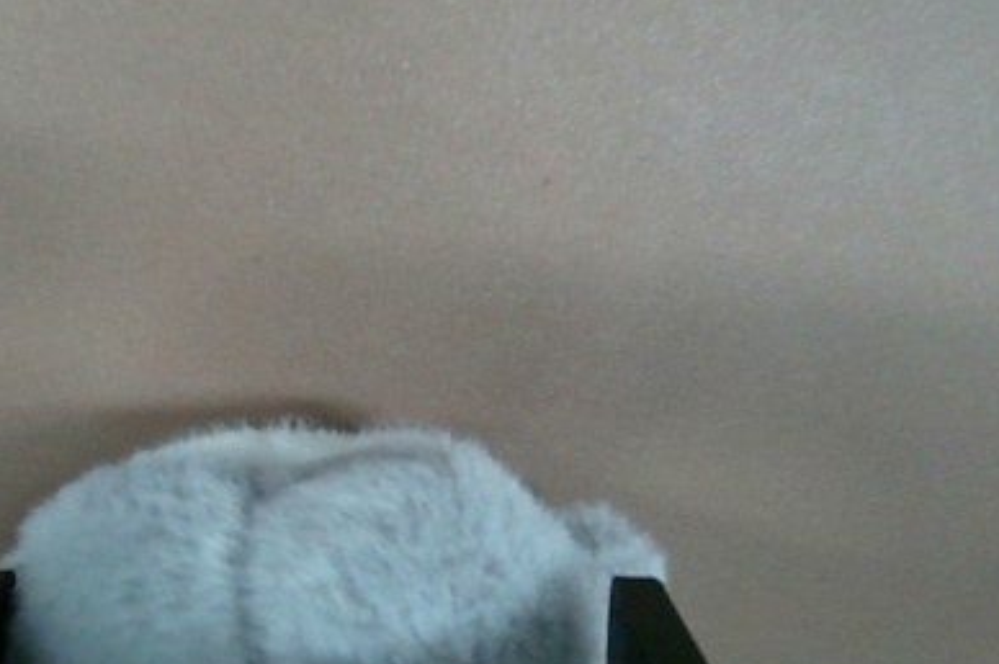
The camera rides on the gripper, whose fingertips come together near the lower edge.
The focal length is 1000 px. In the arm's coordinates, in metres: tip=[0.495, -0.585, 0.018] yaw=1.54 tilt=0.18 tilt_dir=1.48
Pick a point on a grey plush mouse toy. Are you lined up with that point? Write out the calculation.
Grey plush mouse toy: pixel (302, 644)
Going straight down, the gripper lands at: (313, 632)
Offset right in the image: about -0.006 m
Offset up in the image: about 0.018 m
Image right, in the arm's axes = (cos(yaw), sin(yaw)) = (cos(1.54), sin(1.54)) = (0.031, 1.000)
Image up, in the arm's axes = (-sin(yaw), cos(yaw)) = (-1.000, 0.031)
Move = offset right * image right + offset up * image up = -0.006 * (0.031, 1.000) + 0.018 * (-1.000, 0.031) = (-0.018, -0.005) m
Goal = tip + move = (0.495, -0.585) + (-0.018, -0.005) = (0.477, -0.590) m
Length of the move = sqrt((-0.018)^2 + (-0.005)^2) = 0.019 m
Lined up (within 0.02 m)? 0.019 < 0.02, so yes
